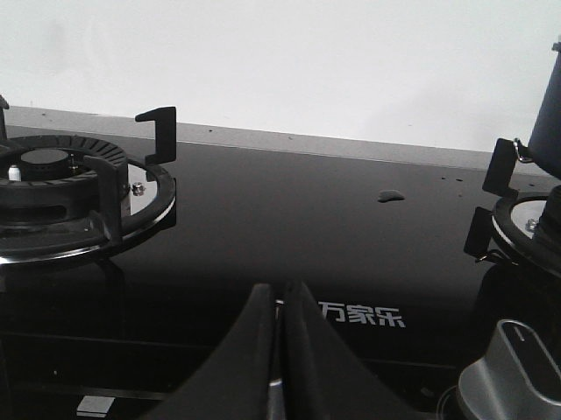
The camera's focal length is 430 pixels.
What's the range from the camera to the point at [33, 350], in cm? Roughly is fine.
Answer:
Estimated at 20 cm.
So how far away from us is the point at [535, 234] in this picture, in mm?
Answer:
The camera is 326 mm from the point at [535, 234].
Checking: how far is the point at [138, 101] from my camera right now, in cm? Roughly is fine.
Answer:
55 cm.
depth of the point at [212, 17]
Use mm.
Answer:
Estimated at 508 mm.
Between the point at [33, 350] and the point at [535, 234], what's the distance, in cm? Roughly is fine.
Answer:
About 33 cm apart.
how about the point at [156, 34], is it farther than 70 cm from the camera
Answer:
No
